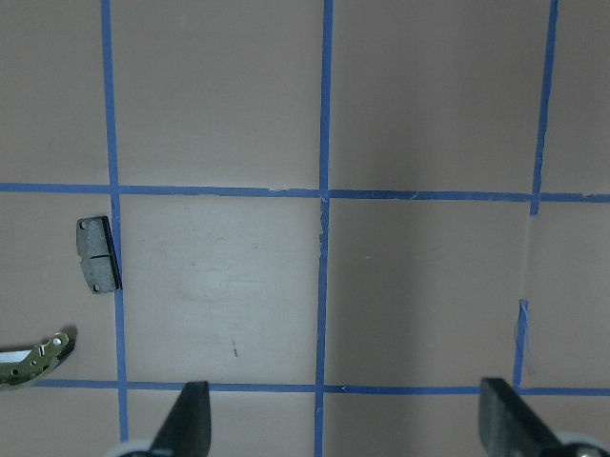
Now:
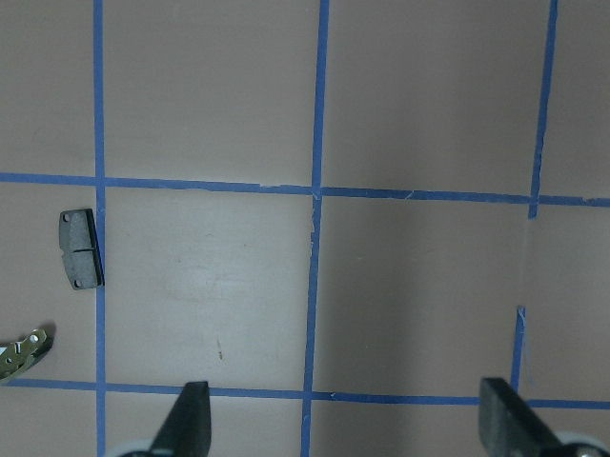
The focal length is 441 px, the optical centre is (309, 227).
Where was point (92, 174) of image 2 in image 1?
[107, 183]
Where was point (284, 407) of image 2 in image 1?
[297, 401]
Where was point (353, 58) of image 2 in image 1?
[357, 63]
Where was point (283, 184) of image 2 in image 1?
[291, 187]
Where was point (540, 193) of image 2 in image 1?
[542, 191]
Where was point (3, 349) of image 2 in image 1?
[28, 352]
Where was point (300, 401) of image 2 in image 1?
[313, 394]
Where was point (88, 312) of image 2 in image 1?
[107, 315]
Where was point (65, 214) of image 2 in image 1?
[82, 222]
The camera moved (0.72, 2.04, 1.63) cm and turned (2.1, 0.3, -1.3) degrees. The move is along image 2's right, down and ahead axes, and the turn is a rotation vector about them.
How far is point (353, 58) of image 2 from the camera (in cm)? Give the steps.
Same point in image 1: (357, 63)
Lens distortion: small
Corrected for the turn = (357, 63) rotated by (-2.1, -0.3, 1.3) degrees = (358, 82)
Disparity in y = 82 − 58 = 24 px
Pixels from centre = 82 − 227 = -145 px
Depth = (focal length × move down − pixels from centre × move ahead) / disparity = (441 × 2.04 − (-145) × 1.63) / 24 = (899.64 − (-236.35)) / 24 = 1135.99 / 24 = 47.3 cm
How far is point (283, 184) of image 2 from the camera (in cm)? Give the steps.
Same point in image 1: (291, 187)
Lens distortion: small
Corrected for the turn = (291, 187) rotated by (-2.1, -0.3, 1.3) degrees = (289, 203)
Disparity in y = 203 − 184 = 19 px
Pixels from centre = 203 − 227 = -24 px
Depth = (focal length × move down − pixels from centre × move ahead) / disparity = (441 × 2.04 − (-24) × 1.63) / 19 = (899.64 − (-39.12)) / 19 = 938.76 / 19 = 49.4 cm
